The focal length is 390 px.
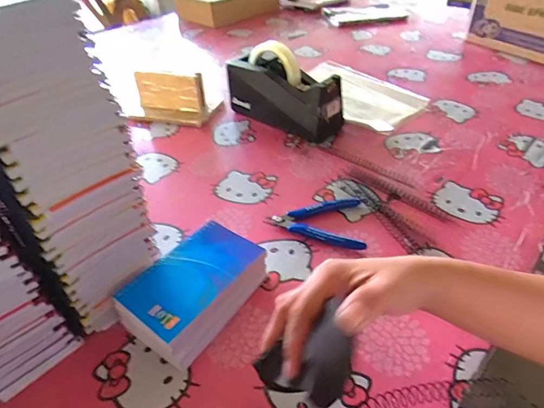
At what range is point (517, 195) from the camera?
522 mm

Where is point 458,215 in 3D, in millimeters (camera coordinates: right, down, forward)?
(235, 14, 494)

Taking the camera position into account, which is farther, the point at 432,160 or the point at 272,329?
the point at 432,160

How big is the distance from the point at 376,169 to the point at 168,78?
397 mm

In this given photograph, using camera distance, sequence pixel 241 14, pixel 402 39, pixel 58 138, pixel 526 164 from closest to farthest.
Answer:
pixel 58 138
pixel 526 164
pixel 402 39
pixel 241 14

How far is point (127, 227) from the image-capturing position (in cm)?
36.5

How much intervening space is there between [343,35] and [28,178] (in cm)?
94.7

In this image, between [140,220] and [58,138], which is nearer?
[58,138]

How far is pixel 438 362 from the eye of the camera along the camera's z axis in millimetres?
351

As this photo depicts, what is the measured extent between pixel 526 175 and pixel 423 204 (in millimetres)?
173

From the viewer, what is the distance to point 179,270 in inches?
15.32

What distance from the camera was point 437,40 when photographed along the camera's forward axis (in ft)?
3.285

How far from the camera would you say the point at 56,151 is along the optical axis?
283mm

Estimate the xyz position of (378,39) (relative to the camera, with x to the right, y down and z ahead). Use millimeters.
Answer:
(270, -416, 996)

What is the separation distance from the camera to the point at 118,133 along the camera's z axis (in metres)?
0.309

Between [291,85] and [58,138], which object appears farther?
[291,85]

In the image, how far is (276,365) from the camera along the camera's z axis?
10.77 inches

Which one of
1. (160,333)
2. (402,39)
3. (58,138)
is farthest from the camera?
(402,39)

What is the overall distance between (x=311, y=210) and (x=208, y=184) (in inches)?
6.37

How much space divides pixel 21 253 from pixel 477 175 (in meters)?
0.547

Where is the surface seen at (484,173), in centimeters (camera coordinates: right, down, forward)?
(29.9, -4.2, 55.3)

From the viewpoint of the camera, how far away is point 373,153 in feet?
1.961
